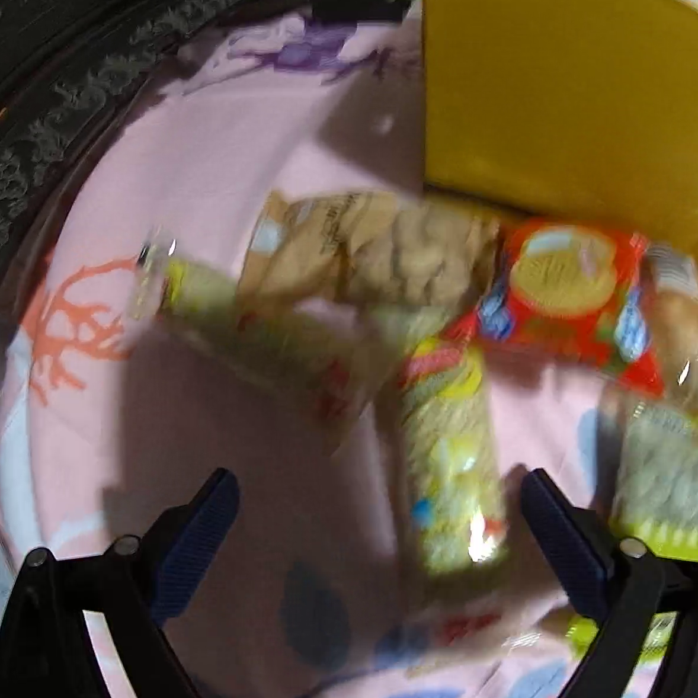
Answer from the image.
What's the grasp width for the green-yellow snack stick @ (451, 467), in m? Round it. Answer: I'd say 0.03 metres.
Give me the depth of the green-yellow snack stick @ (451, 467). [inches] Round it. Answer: Estimated at 4 inches.
